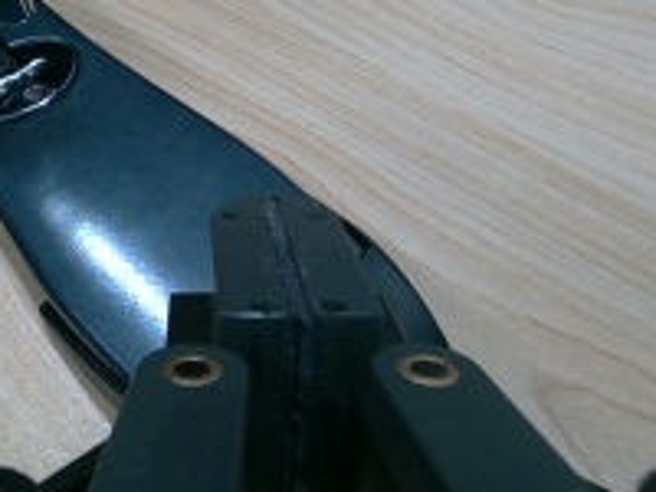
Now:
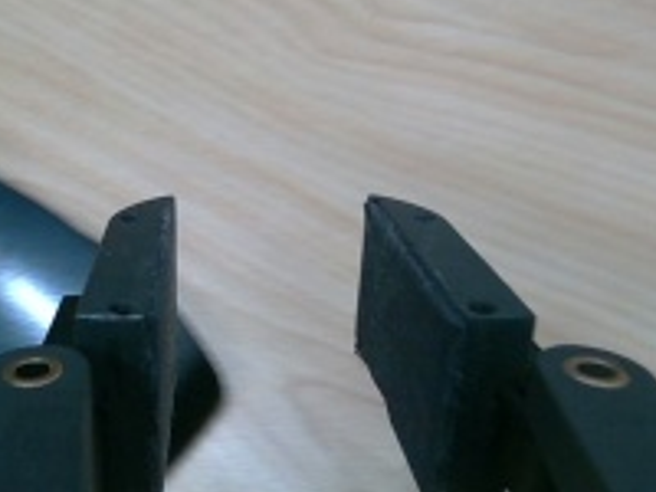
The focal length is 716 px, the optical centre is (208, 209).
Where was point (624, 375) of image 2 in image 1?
on the gripper
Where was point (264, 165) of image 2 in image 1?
[482, 120]
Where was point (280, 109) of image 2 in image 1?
[497, 57]
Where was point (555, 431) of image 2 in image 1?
on the gripper
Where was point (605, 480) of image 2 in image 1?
on the gripper
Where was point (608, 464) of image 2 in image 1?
on the gripper
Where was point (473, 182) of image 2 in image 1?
out of view
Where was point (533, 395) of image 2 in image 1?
on the gripper
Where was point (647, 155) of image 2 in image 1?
out of view
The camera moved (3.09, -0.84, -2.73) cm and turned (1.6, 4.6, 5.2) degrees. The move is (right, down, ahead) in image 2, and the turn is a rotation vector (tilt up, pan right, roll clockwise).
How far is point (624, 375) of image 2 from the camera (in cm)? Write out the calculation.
Same point in image 1: it moves with the camera, so can't triangulate
Depth by eye: about 6.7 cm
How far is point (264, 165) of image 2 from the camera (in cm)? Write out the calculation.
Same point in image 1: (482, 120)
Lens distortion: small
Without the rotation = (482, 120) rotated by (-1.6, -4.6, -5.2) degrees = (409, 121)
Disparity in x = 409 - 264 = 145 px
Pixels from centre = 409 - 208 = 201 px
Depth = (focal length * move right - pixels from centre * move ahead) / disparity = (716 * 3.09 - 201 * (-2.73)) / 145 = (2212.44 - (-548.73)) / 145 = 2761.17 / 145 = 19.0 cm
